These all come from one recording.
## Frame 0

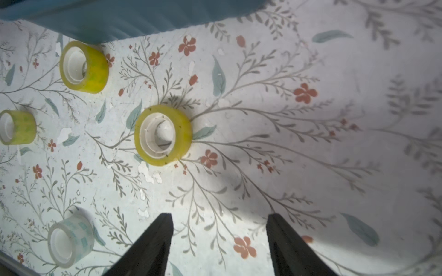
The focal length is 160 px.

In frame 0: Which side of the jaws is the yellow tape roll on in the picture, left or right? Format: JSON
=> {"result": "left"}
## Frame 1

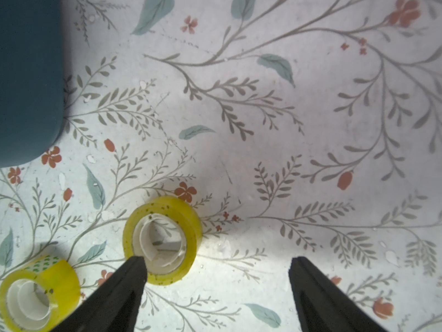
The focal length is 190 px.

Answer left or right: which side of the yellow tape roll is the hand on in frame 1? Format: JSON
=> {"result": "right"}
